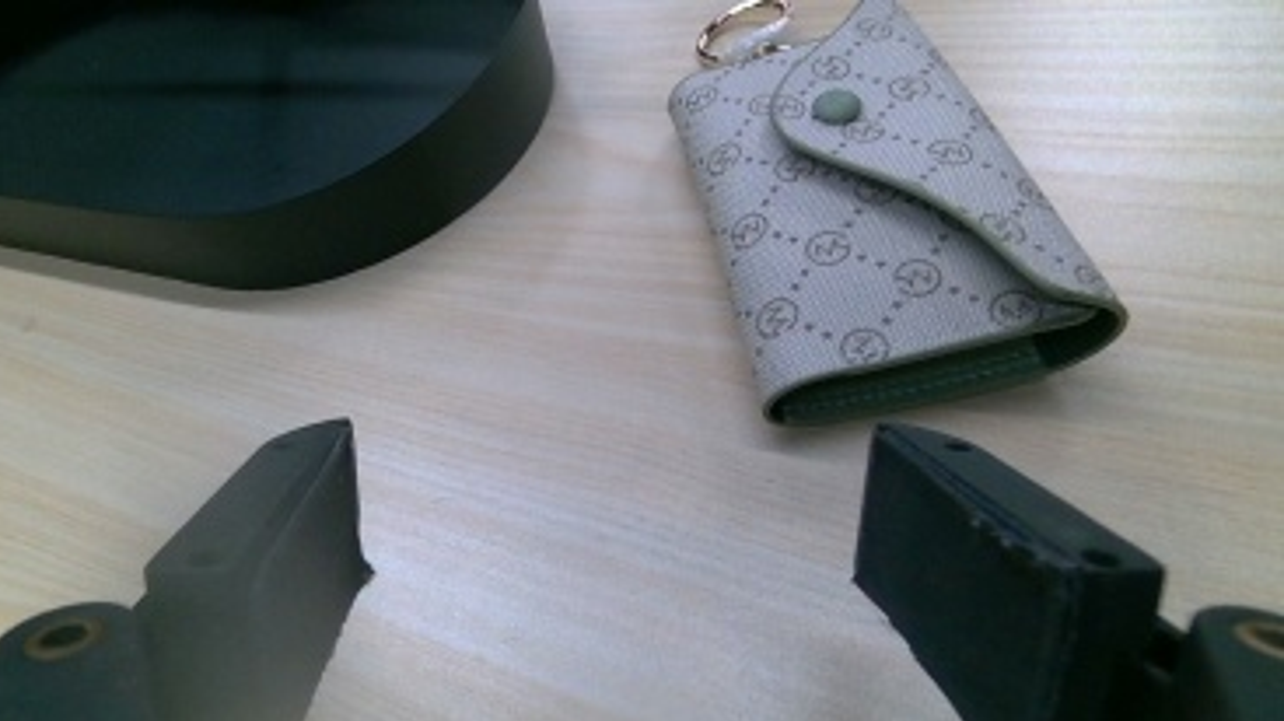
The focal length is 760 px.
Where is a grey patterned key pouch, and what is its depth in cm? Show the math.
Location: (921, 288)
Edges: (732, 282), (1015, 162)
Size in the image = √((1015 - 732)² + (282 - 162)²) = 307 px
Physical size ≈ 5.9 cm
Depth = focal length × physical size / size in the image = 760 × 5.9 / 307 = 14.6 cm
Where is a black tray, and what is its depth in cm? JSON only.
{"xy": [236, 145], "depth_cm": 26.5}
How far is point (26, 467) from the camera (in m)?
0.206
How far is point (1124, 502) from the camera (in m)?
0.135
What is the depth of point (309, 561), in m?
0.081
